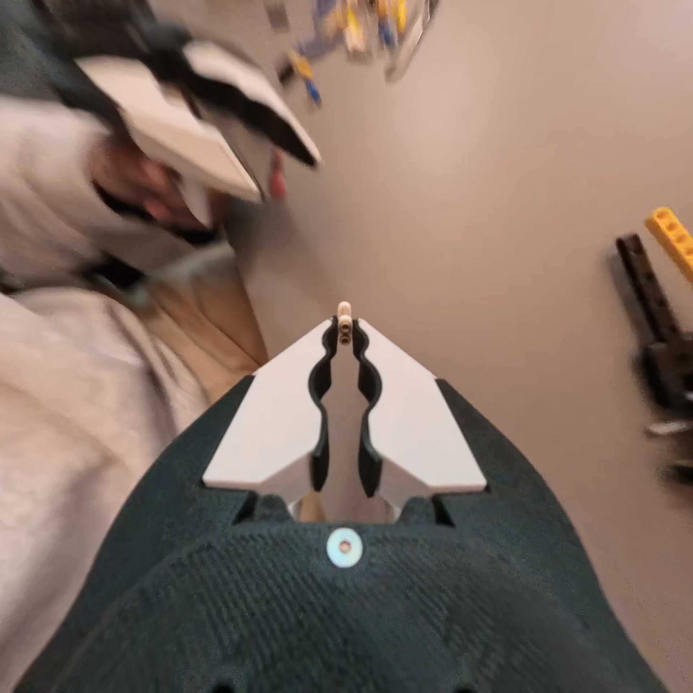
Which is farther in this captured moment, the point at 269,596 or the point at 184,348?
the point at 184,348

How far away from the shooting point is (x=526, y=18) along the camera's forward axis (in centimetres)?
19.5

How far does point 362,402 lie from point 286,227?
0.16m

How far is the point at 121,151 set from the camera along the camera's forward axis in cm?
16.9

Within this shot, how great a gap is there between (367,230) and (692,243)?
0.609 ft

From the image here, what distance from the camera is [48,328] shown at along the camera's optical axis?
0.20 m

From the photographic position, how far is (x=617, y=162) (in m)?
0.18

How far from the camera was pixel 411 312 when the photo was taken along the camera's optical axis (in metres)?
0.22

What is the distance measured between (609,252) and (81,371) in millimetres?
360

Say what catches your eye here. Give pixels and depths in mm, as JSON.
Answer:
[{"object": "small pale connector pin", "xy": [344, 322], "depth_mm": 144}]

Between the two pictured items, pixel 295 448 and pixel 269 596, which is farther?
pixel 295 448

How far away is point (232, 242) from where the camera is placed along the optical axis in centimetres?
26.0

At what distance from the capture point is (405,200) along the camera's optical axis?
0.719ft

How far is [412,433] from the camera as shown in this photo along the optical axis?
2.96 inches

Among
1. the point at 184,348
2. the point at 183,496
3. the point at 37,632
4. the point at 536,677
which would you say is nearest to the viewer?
the point at 536,677

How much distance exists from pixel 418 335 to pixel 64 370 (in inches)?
9.69

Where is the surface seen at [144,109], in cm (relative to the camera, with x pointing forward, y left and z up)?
(12.7, 8.8, 10.3)

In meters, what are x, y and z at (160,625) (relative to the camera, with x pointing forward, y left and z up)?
(0.041, 0.027, -0.040)
